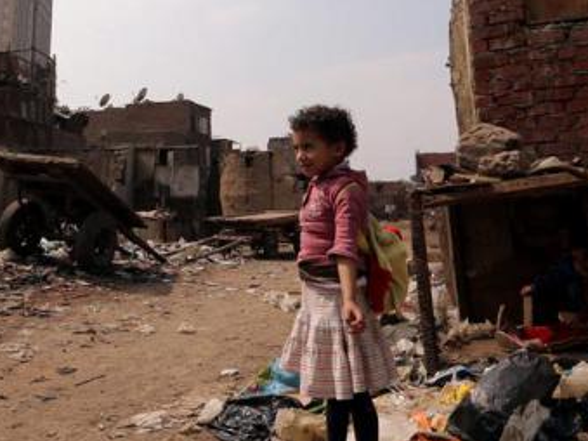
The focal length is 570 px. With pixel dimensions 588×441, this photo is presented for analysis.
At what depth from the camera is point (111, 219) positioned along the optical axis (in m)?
9.61

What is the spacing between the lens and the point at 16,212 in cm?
896

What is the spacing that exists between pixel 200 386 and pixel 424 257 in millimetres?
1990

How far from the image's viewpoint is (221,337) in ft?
20.4

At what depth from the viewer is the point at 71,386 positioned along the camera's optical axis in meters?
4.37

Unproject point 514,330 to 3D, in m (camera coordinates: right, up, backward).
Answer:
(1.78, -0.91, -5.38)

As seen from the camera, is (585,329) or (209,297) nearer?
(585,329)

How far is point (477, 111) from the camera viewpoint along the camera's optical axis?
5.96 meters

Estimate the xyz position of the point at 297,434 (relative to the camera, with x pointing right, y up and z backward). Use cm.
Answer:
(-1, -115, -324)

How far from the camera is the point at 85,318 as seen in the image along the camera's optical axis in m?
6.74

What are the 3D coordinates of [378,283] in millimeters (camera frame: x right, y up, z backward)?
(342, -270, -2642)

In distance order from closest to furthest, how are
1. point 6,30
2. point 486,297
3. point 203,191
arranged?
point 486,297 → point 203,191 → point 6,30

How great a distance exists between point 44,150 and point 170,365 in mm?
21442

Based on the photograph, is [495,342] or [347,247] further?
[495,342]

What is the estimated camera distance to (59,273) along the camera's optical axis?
874cm

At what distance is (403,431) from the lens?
11.0 feet

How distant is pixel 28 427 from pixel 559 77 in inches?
210

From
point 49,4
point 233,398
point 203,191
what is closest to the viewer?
point 233,398

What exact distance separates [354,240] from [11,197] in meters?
21.0

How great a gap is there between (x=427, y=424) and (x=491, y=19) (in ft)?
13.5

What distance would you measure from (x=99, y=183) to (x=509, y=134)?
20.9ft

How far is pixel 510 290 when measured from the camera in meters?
5.71

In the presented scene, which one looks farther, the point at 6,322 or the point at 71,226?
the point at 71,226
